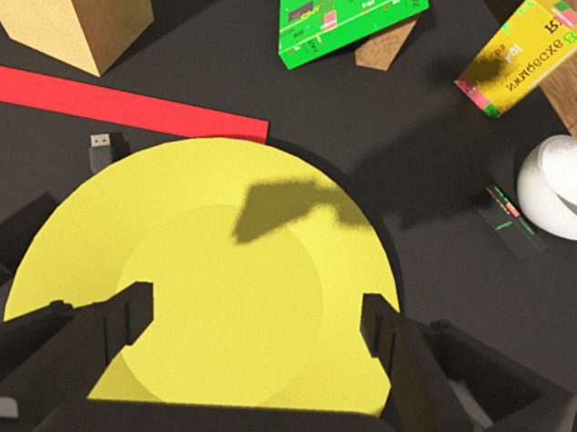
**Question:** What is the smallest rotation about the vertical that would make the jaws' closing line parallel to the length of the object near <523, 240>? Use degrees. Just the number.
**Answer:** 54

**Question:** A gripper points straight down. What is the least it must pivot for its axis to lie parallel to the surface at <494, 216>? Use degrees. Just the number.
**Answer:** 0

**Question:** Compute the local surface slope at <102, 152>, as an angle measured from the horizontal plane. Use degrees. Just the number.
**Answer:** 0

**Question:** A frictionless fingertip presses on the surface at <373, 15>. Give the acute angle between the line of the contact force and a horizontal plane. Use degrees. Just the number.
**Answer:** 0

